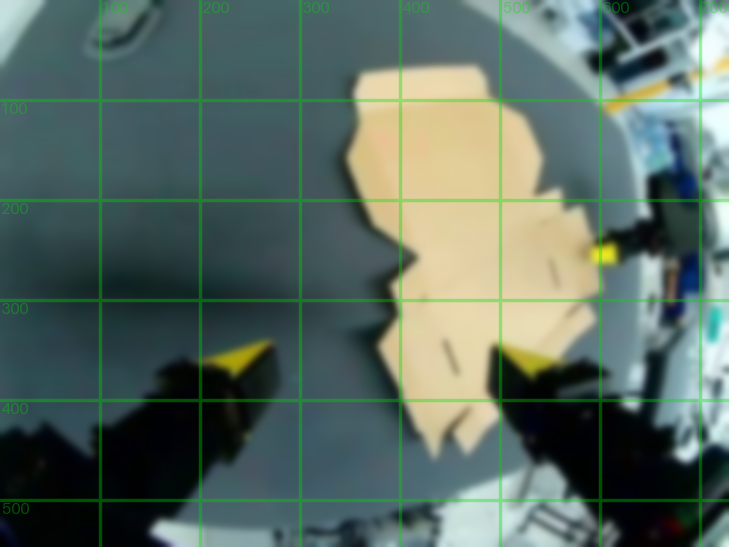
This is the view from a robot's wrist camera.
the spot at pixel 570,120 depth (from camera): 391 mm
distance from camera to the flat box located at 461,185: 290 mm
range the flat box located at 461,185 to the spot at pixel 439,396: 212 mm
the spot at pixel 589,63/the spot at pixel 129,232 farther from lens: The spot at pixel 589,63
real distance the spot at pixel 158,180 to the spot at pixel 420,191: 228 mm
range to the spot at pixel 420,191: 271 mm
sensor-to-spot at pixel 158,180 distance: 193 mm
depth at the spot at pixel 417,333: 273 mm
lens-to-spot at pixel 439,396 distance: 283 mm
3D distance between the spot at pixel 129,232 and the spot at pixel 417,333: 259 mm
